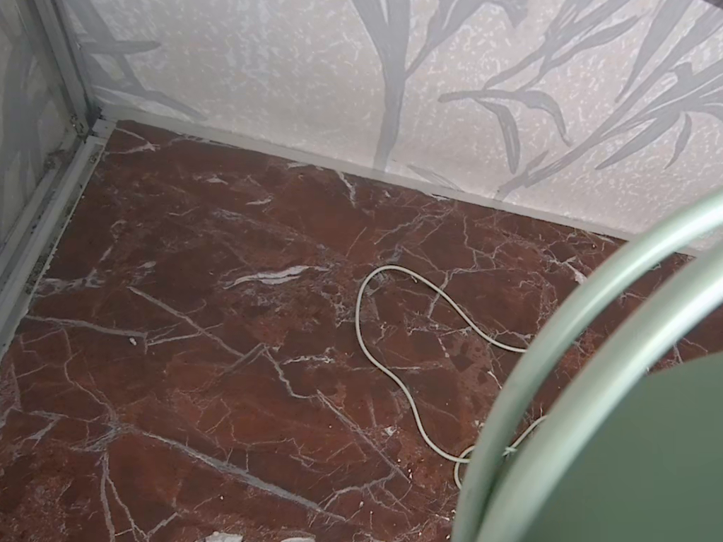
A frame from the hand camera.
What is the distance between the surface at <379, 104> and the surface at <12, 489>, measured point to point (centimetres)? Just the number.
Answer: 55.3
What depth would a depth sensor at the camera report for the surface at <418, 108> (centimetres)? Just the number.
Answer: 68.8
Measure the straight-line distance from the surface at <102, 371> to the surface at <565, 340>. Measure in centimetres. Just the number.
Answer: 54.5
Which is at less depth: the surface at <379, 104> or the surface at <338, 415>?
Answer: surface at <338, 415>
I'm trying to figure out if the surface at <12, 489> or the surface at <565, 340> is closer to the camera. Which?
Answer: surface at <565, 340>
